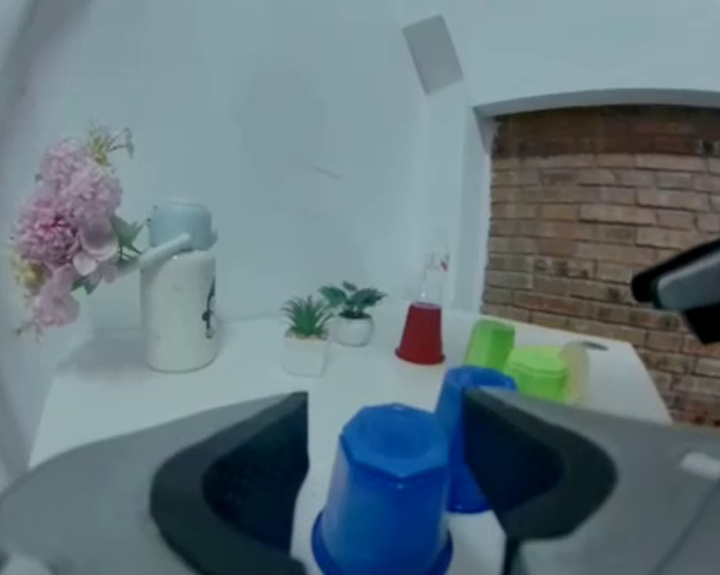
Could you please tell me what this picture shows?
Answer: It shows a gripper around an upside-down blue cup on a white table, with other colourful cups, small potted plants and a white jug holding pink flowers.
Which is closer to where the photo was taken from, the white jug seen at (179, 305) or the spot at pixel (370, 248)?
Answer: The white jug seen at (179, 305)
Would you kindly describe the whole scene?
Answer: A gripper with dark fingertips reaches over a white table towards an upside-down blue cup, with another blue cup beside it and green and red ones further back. Two small potted plants and a white container with pink flowers also stand on the table. Behind them are a pale wall and a recessed section of brick.
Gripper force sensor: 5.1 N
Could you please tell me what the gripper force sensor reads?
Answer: It reads 5.1 N.
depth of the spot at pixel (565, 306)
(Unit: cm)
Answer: Roughly 68.2 cm
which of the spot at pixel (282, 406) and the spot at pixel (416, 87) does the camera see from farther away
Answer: The spot at pixel (416, 87)
